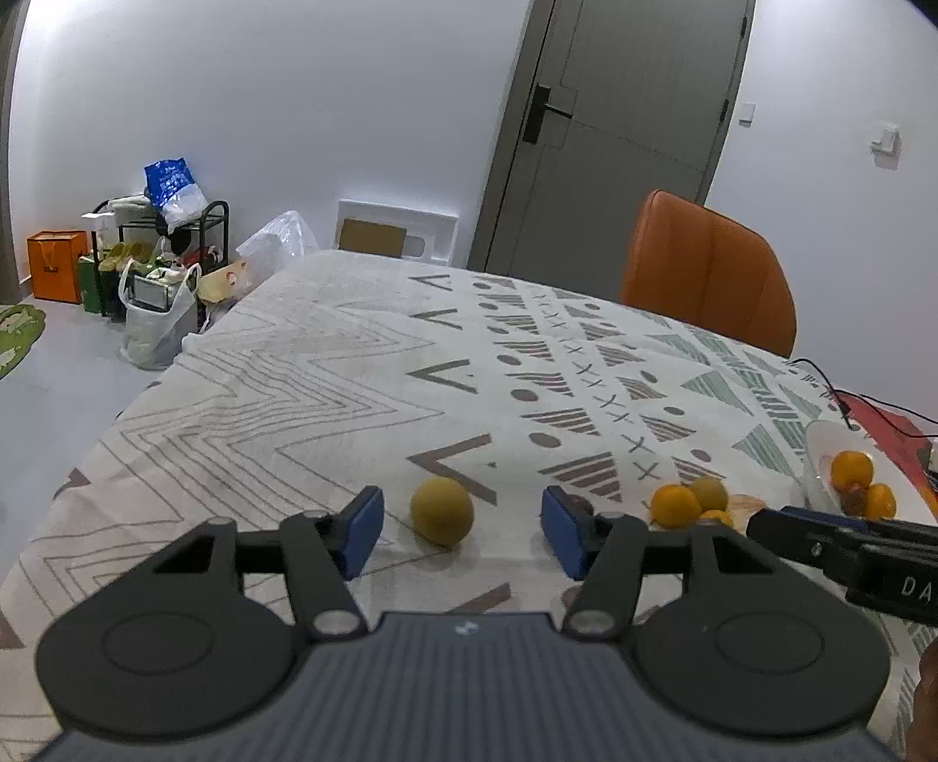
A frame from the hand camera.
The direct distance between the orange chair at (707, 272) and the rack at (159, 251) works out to 181.6 cm.
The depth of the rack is 134.2 cm.
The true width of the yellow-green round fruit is 2.8 cm.
